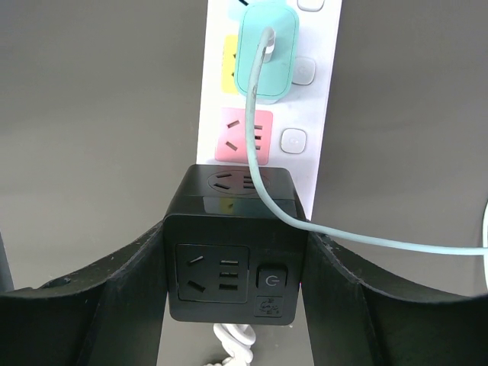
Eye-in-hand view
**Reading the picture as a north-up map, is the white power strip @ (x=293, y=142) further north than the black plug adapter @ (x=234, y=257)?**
yes

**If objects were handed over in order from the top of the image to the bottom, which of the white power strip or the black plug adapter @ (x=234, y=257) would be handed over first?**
the white power strip

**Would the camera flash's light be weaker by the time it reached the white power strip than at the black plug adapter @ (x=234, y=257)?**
yes

